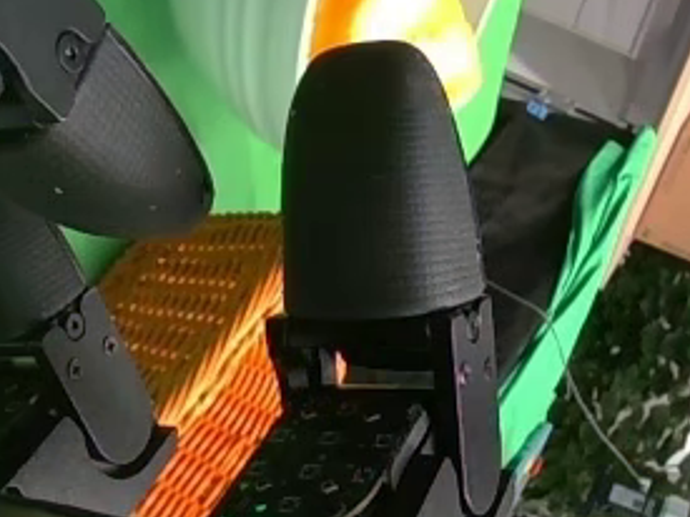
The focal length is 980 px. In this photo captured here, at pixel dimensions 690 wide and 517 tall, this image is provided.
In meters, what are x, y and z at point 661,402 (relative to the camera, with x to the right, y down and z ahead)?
(1.523, 0.696, 4.577)

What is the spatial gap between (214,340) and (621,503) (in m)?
1.157

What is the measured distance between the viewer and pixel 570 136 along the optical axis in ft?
4.680

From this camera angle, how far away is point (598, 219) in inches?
53.84

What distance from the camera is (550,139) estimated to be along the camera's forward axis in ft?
4.663

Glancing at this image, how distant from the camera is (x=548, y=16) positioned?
234.6cm

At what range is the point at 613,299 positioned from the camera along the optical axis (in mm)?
4637

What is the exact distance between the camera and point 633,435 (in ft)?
14.813

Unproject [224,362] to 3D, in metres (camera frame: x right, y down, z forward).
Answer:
(-0.045, 0.040, 0.365)

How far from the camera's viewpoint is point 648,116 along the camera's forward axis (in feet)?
7.689

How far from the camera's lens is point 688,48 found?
2.191 meters

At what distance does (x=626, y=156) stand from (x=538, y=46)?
1030mm

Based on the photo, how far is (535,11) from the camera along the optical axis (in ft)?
7.730

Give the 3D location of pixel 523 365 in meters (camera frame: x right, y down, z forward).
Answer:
(0.234, 0.141, 1.260)

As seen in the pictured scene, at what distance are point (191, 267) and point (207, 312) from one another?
3.3cm
